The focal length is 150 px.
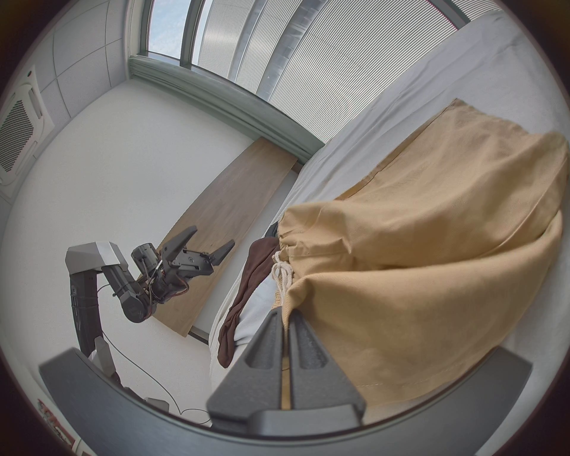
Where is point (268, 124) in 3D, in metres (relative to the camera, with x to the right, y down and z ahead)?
(-0.131, -0.831, 1.089)

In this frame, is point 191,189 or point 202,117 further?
point 202,117

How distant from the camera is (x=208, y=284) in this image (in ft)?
2.485

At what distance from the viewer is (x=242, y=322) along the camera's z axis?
0.330m

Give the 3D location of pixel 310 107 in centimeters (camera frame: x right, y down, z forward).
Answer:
(19.6, -92.0, 98.2)

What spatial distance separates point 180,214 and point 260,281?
78.4 cm

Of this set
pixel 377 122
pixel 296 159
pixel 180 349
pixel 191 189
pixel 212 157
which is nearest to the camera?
pixel 377 122

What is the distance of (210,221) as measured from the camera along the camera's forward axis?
86.6 centimetres

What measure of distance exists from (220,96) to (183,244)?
140.5cm

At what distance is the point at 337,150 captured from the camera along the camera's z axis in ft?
2.005

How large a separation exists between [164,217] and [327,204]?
0.998 meters

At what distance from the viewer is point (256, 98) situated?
101.9 centimetres

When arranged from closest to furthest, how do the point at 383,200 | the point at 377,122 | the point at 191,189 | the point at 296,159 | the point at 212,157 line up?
the point at 383,200, the point at 377,122, the point at 191,189, the point at 212,157, the point at 296,159

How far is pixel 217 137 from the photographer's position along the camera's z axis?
1.143 metres

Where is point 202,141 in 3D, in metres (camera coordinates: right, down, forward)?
(-0.675, -0.716, 1.068)

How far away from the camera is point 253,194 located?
1.031m

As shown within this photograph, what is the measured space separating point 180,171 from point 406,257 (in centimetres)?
124.1

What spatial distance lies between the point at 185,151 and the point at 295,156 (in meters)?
0.904

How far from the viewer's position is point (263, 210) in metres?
1.025

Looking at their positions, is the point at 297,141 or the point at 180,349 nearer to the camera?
the point at 180,349

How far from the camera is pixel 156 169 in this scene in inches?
33.36

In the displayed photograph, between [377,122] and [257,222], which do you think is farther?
[257,222]

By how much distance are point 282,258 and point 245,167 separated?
97.0cm
